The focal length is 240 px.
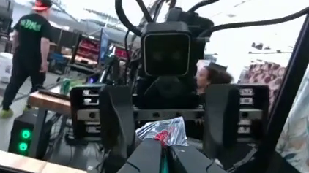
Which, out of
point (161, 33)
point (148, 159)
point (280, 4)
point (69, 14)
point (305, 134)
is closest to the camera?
point (148, 159)

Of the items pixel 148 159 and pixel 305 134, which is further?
pixel 305 134

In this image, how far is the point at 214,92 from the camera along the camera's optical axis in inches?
7.84

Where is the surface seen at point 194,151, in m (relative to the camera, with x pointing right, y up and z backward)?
(0.014, -0.023, -0.083)

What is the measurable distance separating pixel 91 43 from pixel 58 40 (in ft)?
6.428

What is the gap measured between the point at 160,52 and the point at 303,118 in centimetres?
277.4

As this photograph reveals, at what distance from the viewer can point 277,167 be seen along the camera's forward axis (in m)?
2.607

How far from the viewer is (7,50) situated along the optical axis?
16.147ft

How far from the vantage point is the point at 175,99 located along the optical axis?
0.754 ft

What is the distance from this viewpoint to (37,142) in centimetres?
174.1

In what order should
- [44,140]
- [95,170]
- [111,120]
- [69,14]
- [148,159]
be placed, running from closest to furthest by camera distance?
[148,159] → [111,120] → [95,170] → [44,140] → [69,14]

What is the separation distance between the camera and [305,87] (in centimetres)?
263.6

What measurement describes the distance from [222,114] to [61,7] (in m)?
5.445

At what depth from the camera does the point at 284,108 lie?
24.26 inches

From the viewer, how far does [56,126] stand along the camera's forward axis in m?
2.420

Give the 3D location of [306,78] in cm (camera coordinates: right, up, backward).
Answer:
(166.3, 8.3, -268.5)

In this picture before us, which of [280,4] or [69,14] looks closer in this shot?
[280,4]

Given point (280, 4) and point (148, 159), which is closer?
point (148, 159)

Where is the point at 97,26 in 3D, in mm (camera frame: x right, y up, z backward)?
(-1225, 1296, -5132)

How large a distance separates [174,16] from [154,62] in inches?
2.74

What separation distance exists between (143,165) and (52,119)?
84.93 inches

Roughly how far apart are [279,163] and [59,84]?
2428 millimetres

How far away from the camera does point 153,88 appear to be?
0.232 metres
